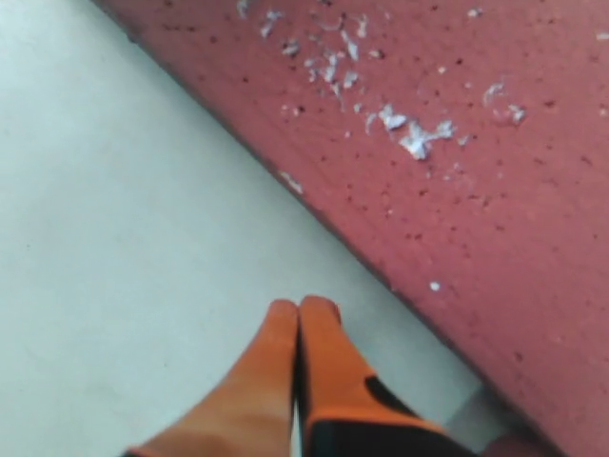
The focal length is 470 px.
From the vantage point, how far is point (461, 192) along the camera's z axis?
0.379ft

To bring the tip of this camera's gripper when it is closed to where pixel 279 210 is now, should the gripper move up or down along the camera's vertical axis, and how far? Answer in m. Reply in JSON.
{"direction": "up", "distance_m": 0.031}

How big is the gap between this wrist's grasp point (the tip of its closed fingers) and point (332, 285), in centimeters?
4.0

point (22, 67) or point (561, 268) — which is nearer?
point (561, 268)

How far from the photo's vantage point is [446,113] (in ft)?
0.376

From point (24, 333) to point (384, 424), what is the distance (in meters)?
0.128

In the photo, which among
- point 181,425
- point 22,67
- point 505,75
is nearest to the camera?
point 181,425

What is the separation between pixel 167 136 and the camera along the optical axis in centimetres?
15.1

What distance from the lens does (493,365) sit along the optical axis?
0.119 metres

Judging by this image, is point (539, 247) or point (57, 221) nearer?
point (539, 247)

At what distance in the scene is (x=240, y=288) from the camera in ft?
0.507

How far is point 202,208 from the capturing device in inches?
6.03

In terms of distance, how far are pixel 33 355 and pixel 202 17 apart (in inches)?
4.53

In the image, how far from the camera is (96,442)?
150 mm

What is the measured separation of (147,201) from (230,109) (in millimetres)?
53

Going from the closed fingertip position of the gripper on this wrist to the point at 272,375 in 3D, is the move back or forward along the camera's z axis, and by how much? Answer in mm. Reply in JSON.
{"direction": "back", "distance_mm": 40}

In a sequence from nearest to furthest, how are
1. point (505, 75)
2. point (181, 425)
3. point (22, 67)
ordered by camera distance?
point (181, 425)
point (505, 75)
point (22, 67)

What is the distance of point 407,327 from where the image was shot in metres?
0.161

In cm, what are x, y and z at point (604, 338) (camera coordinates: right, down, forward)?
(7.5, 3.2, 11.8)

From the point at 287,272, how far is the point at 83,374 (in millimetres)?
72

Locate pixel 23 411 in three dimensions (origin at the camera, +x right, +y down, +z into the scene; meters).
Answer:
(-0.087, 0.063, 0.147)

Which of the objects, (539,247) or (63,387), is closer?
(539,247)

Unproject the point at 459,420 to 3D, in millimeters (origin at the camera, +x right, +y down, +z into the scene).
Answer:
(52, 71, 158)

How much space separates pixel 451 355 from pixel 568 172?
0.250 ft

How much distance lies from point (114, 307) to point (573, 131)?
0.141 metres

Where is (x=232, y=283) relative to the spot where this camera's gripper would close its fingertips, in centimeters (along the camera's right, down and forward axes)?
(-2.3, -0.7, 3.4)

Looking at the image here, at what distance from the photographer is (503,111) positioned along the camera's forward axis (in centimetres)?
11.5
